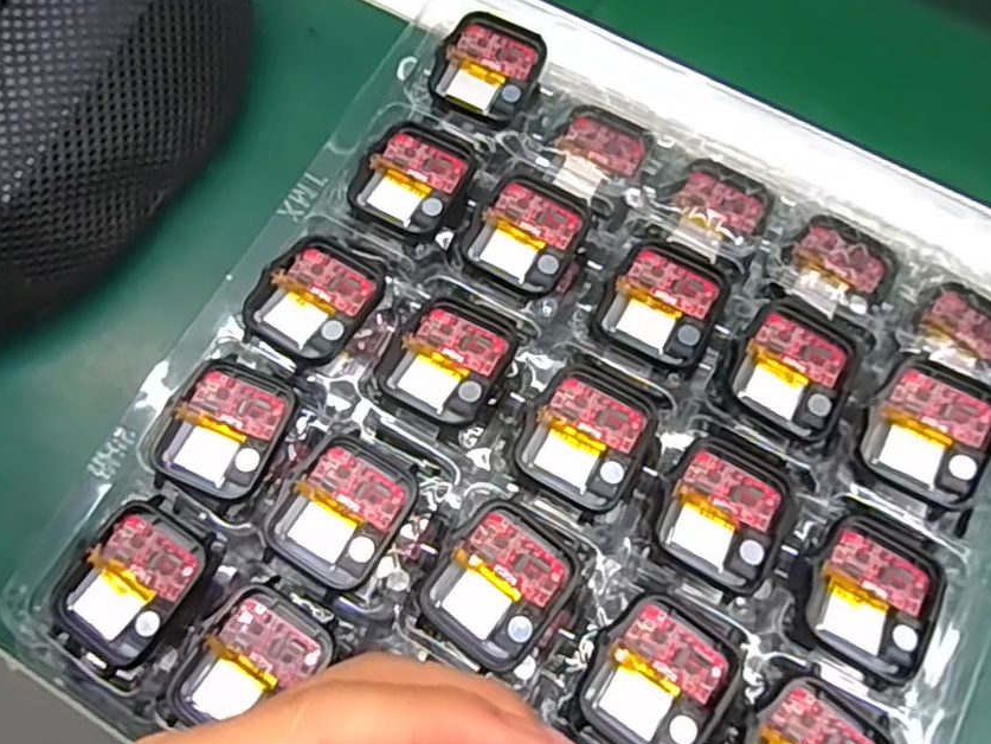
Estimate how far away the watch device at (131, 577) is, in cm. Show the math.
Opposite edges: (175, 521), (86, 651)
True size ≈ 4.9 cm
Size in the image = √((175 - 86)² + (651 - 521)²) = 158 px
Focal length ≈ 790 px
Depth = focal length × true size / size in the image = 790 × 4.9 / 158 = 24.5 cm
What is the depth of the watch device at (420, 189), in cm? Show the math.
Opposite edges: (365, 157), (464, 205)
True size ≈ 4.0 cm
Size in the image = √((464 - 365)² + (205 - 157)²) = 110 px
Depth = focal length × true size / size in the image = 790 × 4.0 / 110 = 28.7 cm
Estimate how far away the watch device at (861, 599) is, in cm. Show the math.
Opposite edges: (904, 537), (843, 660)
True size ≈ 4.2 cm
Size in the image = √((904 - 843)² + (660 - 537)²) = 137 px
Depth = focal length × true size / size in the image = 790 × 4.2 / 137 = 24.2 cm
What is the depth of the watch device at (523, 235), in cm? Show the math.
Opposite edges: (479, 213), (575, 264)
True size ≈ 3.9 cm
Size in the image = √((575 - 479)² + (264 - 213)²) = 109 px
Depth = focal length × true size / size in the image = 790 × 3.9 / 109 = 28.3 cm
